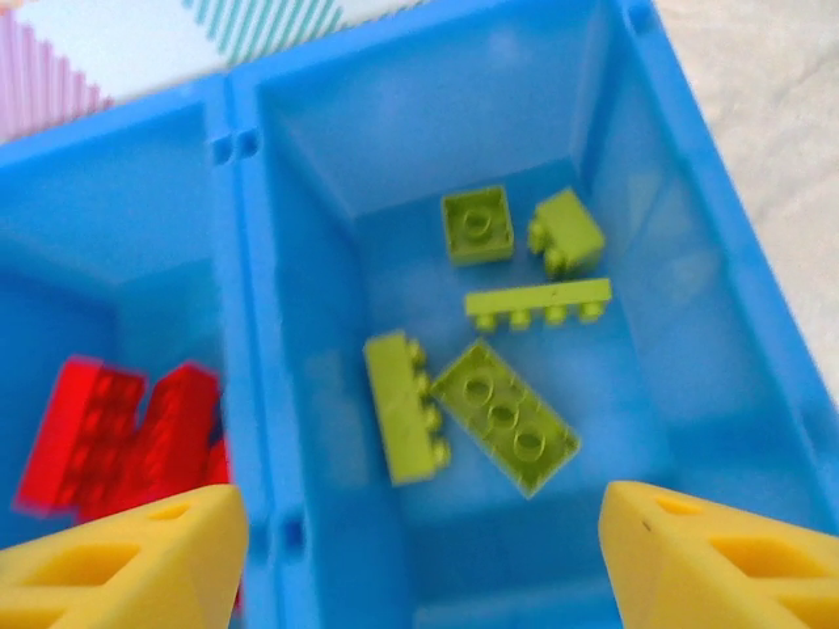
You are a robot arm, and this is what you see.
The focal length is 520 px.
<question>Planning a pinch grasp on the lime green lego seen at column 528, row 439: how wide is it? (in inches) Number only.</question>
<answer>1.3</answer>
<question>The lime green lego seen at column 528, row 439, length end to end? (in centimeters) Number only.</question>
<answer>6.4</answer>
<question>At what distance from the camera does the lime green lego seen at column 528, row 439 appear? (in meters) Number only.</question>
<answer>0.226</answer>
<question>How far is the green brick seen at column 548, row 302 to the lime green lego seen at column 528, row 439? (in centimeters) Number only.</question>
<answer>6.1</answer>
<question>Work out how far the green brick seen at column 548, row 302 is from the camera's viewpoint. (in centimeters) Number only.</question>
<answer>23.0</answer>
